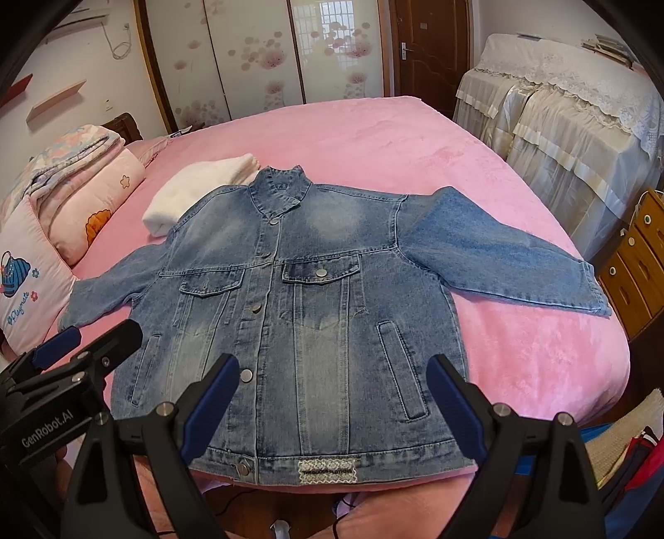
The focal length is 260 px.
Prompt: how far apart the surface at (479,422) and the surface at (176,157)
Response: Around 1.509 meters.

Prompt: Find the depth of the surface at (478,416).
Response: The surface at (478,416) sits about 0.068 meters away.

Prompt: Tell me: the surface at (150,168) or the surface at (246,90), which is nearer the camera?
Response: The surface at (150,168) is in front.

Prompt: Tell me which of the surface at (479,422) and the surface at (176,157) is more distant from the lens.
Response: The surface at (176,157) is the farther one.

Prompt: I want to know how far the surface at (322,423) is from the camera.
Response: About 0.264 meters from the camera.

